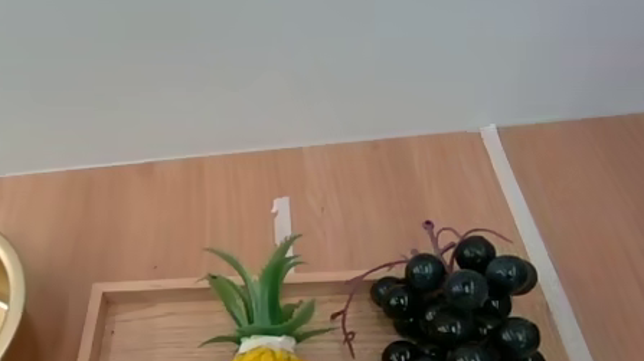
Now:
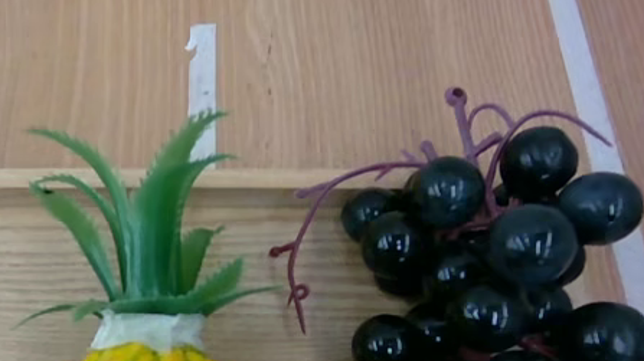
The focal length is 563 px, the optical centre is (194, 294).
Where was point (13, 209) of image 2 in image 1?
[176, 302]
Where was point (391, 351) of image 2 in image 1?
[403, 358]
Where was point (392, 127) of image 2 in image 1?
[402, 248]
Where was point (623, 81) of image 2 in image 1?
[546, 214]
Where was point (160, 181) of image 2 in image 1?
[271, 268]
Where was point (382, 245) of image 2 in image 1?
[392, 302]
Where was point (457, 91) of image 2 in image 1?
[427, 221]
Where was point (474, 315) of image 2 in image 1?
[443, 329]
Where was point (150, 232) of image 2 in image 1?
[266, 295]
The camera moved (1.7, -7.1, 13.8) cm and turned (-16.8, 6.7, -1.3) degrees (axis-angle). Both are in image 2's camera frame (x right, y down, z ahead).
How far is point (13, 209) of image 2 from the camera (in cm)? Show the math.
In image 1: (176, 302)
Lens distortion: small
Without the rotation = (176, 302) rotated by (16.8, -6.7, 1.3) degrees = (109, 130)
Shift in x = 109 − 13 = 96 px
Pixels from centre = 109 − 194 = -85 px
Depth = (focal length × move right − pixels from centre × move ahead) / shift = (563 × 1.7 − (-85) × 13.8) / 96 = (957.1 − (-1173)) / 96 = 2130.1 / 96 = 22.2 cm
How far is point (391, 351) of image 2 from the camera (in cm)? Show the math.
In image 1: (403, 358)
Lens distortion: small
Without the rotation = (403, 358) rotated by (16.8, -6.7, 1.3) degrees = (332, 196)
Shift in y = 196 − 351 = -155 px
Pixels from centre = 196 − 294 = -98 px
Depth = (focal length × move down − pixels from centre × move ahead) / shift = (563 × (-7.1) − (-98) × 13.8) / (-155) = (-3997.3 − (-1352.4)) / (-155) = -2644.9 / (-155) = 17.1 cm
